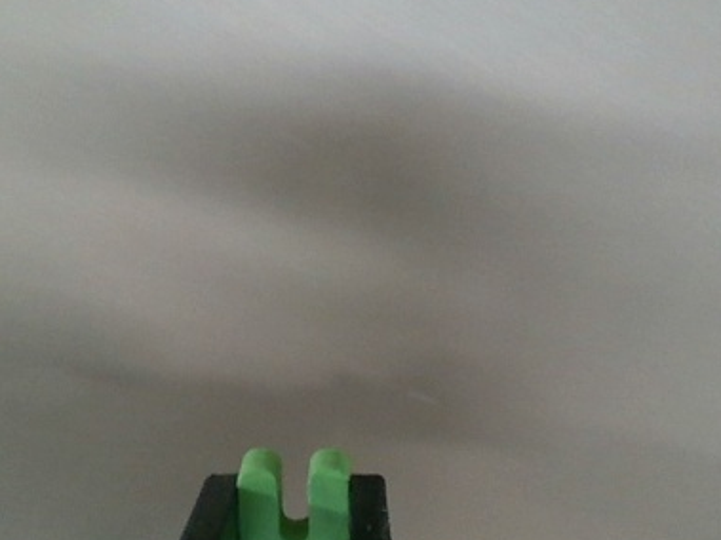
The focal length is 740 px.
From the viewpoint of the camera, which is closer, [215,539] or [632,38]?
[215,539]

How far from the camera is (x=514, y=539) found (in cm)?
24.9

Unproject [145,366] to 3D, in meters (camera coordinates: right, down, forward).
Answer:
(-0.067, 0.030, 0.228)

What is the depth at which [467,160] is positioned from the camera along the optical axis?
207mm

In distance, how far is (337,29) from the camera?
19.5 centimetres

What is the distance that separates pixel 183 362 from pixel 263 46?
0.323 feet

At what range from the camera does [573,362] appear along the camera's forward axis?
8.97 inches

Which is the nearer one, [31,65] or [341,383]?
[31,65]

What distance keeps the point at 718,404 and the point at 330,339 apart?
12.2cm

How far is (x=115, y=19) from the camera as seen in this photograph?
19.4 centimetres

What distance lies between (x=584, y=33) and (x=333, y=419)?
135 millimetres

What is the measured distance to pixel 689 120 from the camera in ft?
0.667

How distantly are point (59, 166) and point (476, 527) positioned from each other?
17.4 cm

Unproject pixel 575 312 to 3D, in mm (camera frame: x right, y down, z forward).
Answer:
(64, 13, 222)

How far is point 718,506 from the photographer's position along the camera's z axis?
24.5 centimetres

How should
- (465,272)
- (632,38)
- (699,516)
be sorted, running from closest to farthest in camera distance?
1. (632,38)
2. (465,272)
3. (699,516)

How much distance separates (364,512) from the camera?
14.4 centimetres

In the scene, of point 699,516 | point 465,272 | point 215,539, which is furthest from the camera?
point 699,516

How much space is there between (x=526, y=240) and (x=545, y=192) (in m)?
0.015

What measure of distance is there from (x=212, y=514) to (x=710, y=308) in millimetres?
159

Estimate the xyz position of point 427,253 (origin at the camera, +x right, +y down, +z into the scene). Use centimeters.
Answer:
(1.9, -0.5, 21.6)

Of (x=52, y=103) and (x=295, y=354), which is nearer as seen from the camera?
(x=52, y=103)

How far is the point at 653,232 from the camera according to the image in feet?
0.703
